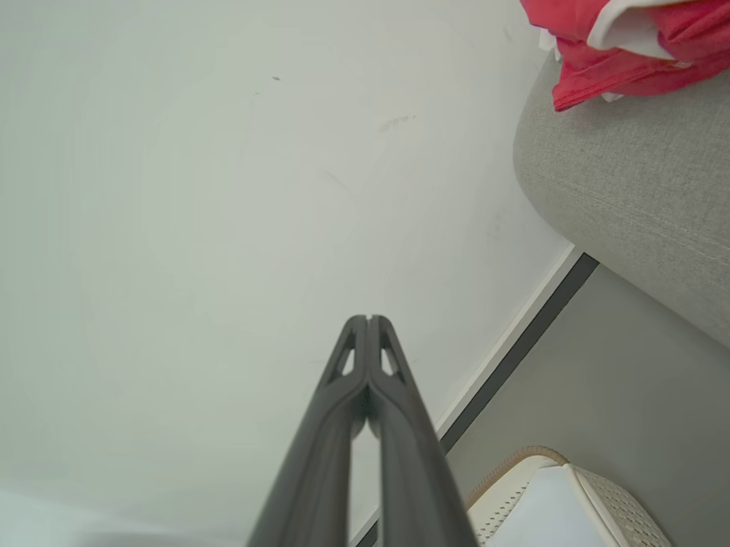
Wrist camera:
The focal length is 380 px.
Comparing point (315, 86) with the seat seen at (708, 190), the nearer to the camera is the seat seen at (708, 190).
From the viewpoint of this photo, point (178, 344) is 64.3 cm away.
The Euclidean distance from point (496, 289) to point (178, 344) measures 56.7 cm.
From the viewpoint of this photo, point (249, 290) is 61.1 cm away.
